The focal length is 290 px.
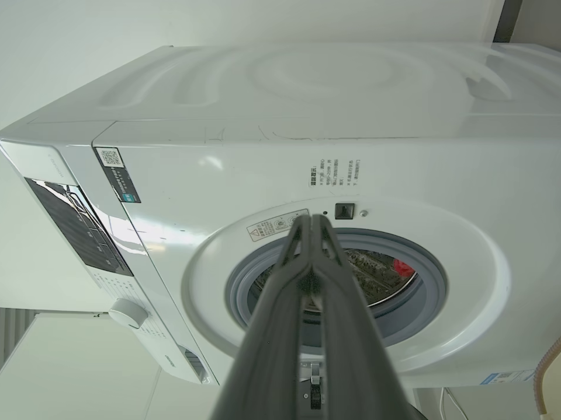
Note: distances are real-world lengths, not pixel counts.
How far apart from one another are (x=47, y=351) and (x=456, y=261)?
1.773m

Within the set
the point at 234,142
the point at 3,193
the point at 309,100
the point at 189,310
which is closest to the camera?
the point at 234,142

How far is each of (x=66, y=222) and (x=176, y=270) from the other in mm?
142

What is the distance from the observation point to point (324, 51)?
601 millimetres

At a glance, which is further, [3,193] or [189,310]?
[3,193]

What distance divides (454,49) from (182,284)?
718 mm

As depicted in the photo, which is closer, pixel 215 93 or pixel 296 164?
pixel 296 164

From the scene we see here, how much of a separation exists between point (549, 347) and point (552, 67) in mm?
515

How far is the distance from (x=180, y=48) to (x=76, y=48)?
313 mm

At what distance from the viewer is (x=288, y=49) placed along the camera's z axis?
24.66 inches

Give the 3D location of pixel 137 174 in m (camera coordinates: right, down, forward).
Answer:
(-0.142, -0.036, 0.298)

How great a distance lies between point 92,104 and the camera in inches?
14.01

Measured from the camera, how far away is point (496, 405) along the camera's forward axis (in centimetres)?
74.5

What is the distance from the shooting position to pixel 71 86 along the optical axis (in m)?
0.826

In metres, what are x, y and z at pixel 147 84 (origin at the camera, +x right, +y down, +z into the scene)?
(-0.187, -0.178, 0.416)

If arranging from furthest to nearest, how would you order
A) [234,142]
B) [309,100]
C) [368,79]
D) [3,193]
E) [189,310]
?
[3,193]
[189,310]
[368,79]
[309,100]
[234,142]

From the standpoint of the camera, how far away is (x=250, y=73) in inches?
17.98

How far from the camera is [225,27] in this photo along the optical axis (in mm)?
722

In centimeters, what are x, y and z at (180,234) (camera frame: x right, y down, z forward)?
(-11.7, 2.8, 34.8)

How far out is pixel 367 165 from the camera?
0.268 m

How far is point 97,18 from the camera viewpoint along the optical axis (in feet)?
2.369

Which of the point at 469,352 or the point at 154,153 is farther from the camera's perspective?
the point at 469,352

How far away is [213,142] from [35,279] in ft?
5.101
